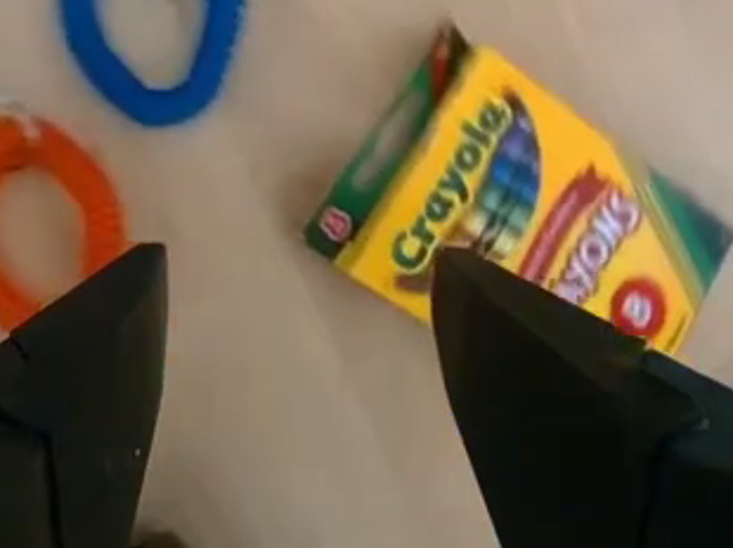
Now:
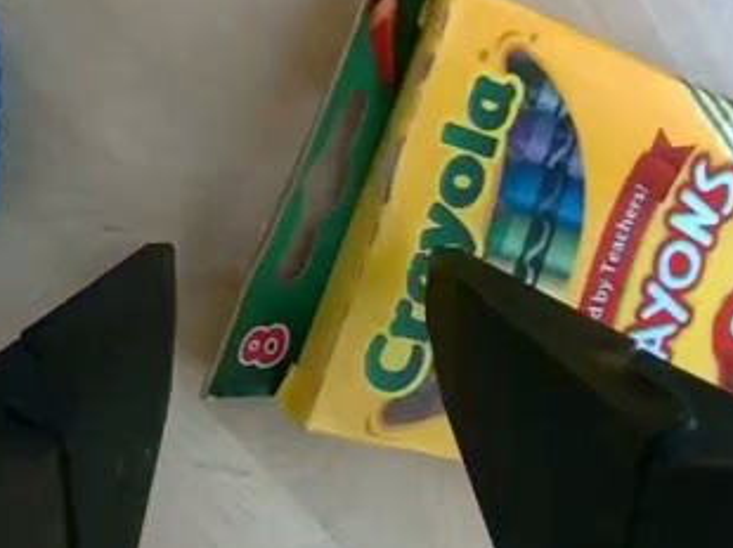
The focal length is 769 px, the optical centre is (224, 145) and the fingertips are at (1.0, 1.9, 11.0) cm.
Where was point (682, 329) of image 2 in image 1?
[590, 296]
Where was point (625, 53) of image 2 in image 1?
[575, 113]
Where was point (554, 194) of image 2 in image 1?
[520, 180]
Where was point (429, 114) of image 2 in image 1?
[455, 113]
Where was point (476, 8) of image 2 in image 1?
[492, 63]
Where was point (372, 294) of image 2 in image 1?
[404, 207]
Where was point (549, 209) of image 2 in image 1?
[516, 188]
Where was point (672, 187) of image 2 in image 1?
[595, 201]
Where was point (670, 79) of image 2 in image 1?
[600, 137]
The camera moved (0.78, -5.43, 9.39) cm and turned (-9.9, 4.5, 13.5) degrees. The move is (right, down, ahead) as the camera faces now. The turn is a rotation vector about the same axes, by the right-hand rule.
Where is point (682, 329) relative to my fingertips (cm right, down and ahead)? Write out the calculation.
Match in image 1: (590, 296)
Lens distortion: small
Without the rotation = (590, 296) rotated by (9.9, -4.5, -13.5) degrees = (524, 81)
Shift in y = 81 - 329 = -248 px
Pixels from centre = 81 - 145 = -64 px
Depth = (focal length × move down - pixels from centre × move ahead) / shift = (769 × (-5.43) - (-64) × 9.39) / (-248) = (-4175.67 - (-600.96)) / (-248) = -3574.71 / (-248) = 14.4 cm
Right of the camera = (x - centre x) × depth / focal length = (682 - 224) × 14.4 / 769 = 8.6 cm
Down from the camera = (y - centre y) × depth / focal length = (329 - 145) × 14.4 / 769 = 3.4 cm
Offset = (right, down, depth) - fingertips = (8.6, 3.4, 14.4) - (1.0, 1.9, 11.0) = (7.6, 1.5, 3.4) cm
Between the fingers? no
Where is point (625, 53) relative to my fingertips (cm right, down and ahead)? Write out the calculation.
Match in image 1: (575, 113)
Lens distortion: small
Without the rotation = (575, 113) rotated by (9.9, -4.5, -13.5) degrees = (482, -93)
Shift in y = -93 - 53 = -146 px
Pixels from centre = -93 - 145 = -238 px
Depth = (focal length × move down - pixels from centre × move ahead) / shift = (769 × (-5.43) - (-238) × 9.39) / (-146) = (-4175.67 - (-2234.82)) / (-146) = -1940.85 / (-146) = 13.3 cm
Right of the camera = (x - centre x) × depth / focal length = (625 - 224) × 13.3 / 769 = 6.9 cm
Down from the camera = (y - centre y) × depth / focal length = (53 - 145) × 13.3 / 769 = -1.6 cm
Offset = (right, down, depth) - fingertips = (6.9, -1.6, 13.3) - (1.0, 1.9, 11.0) = (5.9, -3.5, 2.3) cm
Between the fingers? no
